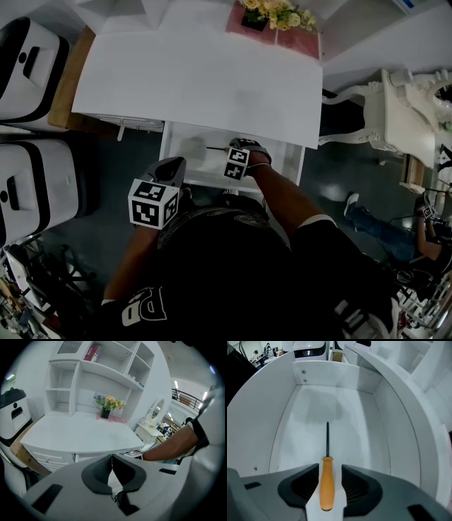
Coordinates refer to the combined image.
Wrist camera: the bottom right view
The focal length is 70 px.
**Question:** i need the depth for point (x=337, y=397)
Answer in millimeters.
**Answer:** I'd estimate 196 mm.

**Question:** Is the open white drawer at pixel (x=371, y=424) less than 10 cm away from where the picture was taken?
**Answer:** No

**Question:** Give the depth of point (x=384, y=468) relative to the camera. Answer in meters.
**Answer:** Around 0.145 m.

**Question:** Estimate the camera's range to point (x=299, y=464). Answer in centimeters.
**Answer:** Looks like 11.5 cm.

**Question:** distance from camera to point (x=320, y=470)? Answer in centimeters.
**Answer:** Around 12.2 cm.

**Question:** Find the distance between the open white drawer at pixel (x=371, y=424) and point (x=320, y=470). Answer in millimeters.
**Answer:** Approximately 169 mm.

